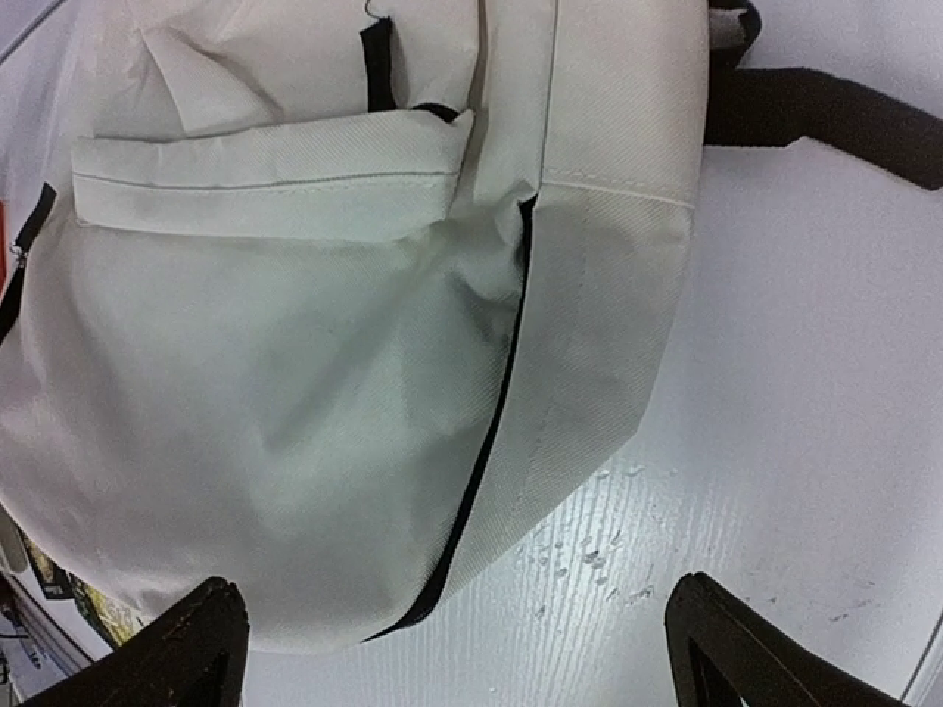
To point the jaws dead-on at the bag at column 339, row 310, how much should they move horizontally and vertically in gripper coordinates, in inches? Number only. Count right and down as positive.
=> -1.7, -1.0
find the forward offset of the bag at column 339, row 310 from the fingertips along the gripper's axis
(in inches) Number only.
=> 3.8
